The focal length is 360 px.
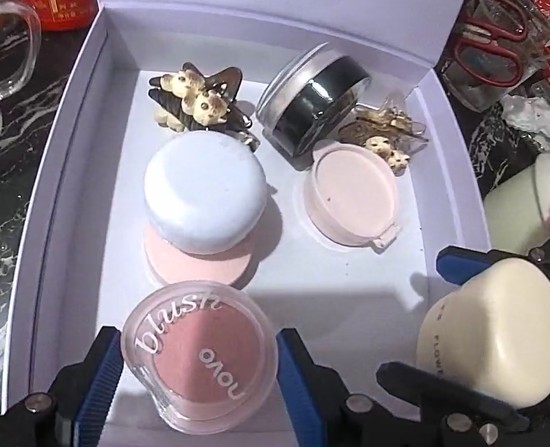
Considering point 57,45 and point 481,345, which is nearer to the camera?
point 481,345

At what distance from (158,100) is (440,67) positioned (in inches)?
10.52

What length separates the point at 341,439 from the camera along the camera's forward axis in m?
0.072

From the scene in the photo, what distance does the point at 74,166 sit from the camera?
0.142 metres

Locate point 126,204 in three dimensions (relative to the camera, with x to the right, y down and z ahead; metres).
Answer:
(-0.073, -0.010, 0.166)

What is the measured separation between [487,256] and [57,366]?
0.616 feet

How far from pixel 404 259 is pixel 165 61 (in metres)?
0.185

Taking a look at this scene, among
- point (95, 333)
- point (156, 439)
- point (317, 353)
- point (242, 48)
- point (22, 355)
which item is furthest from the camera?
point (242, 48)

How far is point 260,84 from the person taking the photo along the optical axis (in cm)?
21.6

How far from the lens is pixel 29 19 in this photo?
0.119m

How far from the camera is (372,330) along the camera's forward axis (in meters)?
0.181

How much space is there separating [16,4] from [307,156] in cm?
17.5

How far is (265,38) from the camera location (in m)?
0.183

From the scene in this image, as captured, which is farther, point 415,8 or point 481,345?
point 415,8

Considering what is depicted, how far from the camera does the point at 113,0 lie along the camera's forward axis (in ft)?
0.483

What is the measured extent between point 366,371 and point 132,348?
122 mm

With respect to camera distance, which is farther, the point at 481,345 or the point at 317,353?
the point at 317,353

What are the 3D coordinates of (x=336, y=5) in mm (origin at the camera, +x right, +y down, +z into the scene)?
(39, -118, 168)

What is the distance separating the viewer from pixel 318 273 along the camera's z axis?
183 mm

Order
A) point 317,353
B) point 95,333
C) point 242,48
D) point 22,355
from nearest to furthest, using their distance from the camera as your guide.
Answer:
point 22,355
point 95,333
point 317,353
point 242,48

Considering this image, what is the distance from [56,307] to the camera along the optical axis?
0.124m

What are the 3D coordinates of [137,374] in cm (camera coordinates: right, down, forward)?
(-4.5, 5.1, 10.5)

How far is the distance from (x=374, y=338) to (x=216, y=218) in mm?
114
